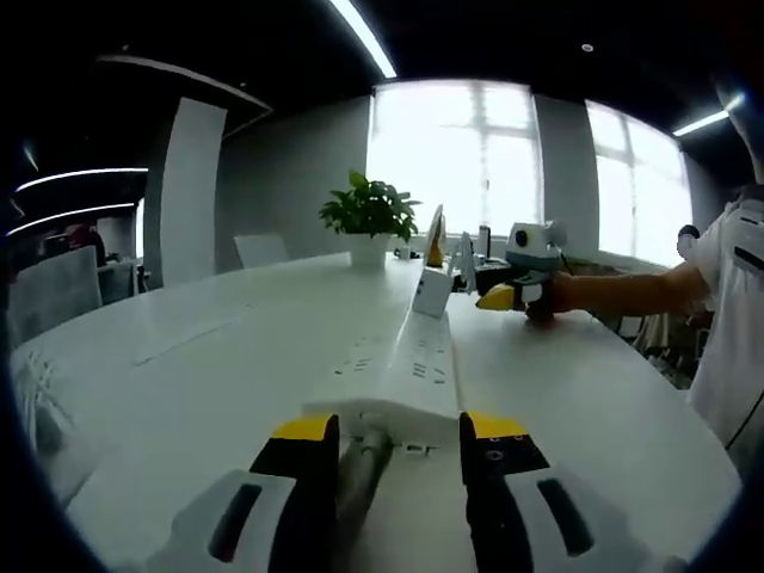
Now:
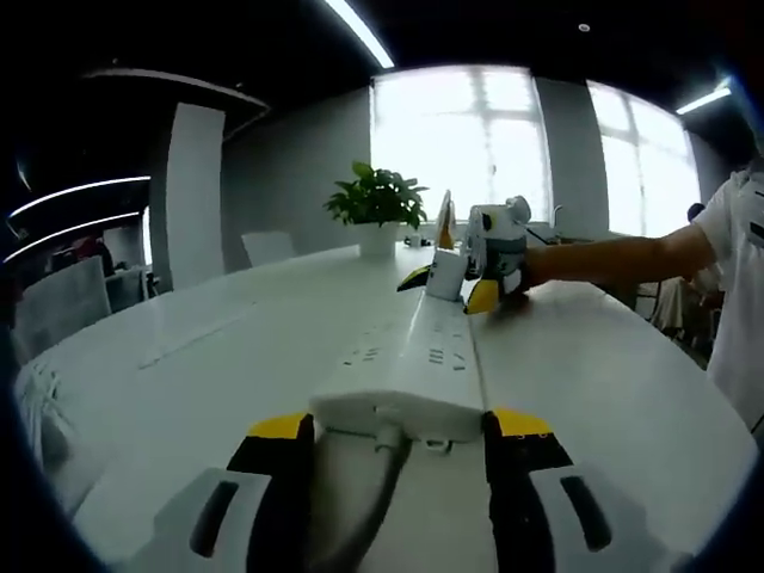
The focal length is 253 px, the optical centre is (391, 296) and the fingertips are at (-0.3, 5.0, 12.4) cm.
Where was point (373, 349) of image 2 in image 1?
[362, 360]
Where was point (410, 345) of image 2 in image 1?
[396, 358]
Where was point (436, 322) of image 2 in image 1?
[421, 338]
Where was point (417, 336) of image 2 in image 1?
[403, 349]
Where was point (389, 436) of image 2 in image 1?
[373, 440]
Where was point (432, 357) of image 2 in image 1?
[416, 370]
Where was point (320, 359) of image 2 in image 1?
[312, 367]
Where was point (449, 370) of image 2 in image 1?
[430, 383]
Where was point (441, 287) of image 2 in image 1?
[427, 304]
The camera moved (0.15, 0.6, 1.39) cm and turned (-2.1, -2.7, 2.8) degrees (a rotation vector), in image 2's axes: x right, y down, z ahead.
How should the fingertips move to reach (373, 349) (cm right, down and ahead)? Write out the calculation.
Same point in image 1: (362, 360)
Lens distortion: small
Without the rotation = (362, 360) rotated by (2.1, 2.7, -2.8) degrees = (377, 351)
Parallax in x = 377 − 373 = 4 px, too small to triangulate
Estimated depth ≈ 14.9 cm
Right of the camera = (x − centre x) × depth ÷ focal length = (373 − 391) × 14.9 ÷ 253 = -1.1 cm
Down from the camera = (y − centre y) × depth ÷ focal length = (349 − 296) × 14.9 ÷ 253 = 3.1 cm
From the fingertips = (right, down, depth) − fingertips = (-1.1, 3.1, 14.9) − (-0.3, 5.0, 12.4) = (-0.8, -1.9, 2.5) cm
Would the fingertips close on that exact spot? no
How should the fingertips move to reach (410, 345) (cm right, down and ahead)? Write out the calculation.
Same point in image 1: (396, 358)
Lens distortion: small
Without the rotation = (396, 358) rotated by (2.1, 2.7, -2.8) degrees = (411, 348)
Parallax in y = 348 − 345 = 3 px, too small to triangulate
Estimated depth ≈ 15.1 cm
Right of the camera = (x − centre x) × depth ÷ focal length = (410 − 391) × 15.1 ÷ 253 = 1.1 cm
Down from the camera = (y − centre y) × depth ÷ focal length = (345 − 296) × 15.1 ÷ 253 = 2.9 cm
From the fingertips = (right, down, depth) − fingertips = (1.1, 2.9, 15.1) − (-0.3, 5.0, 12.4) = (1.4, -2.1, 2.7) cm
Would the fingertips close on that exact spot? no
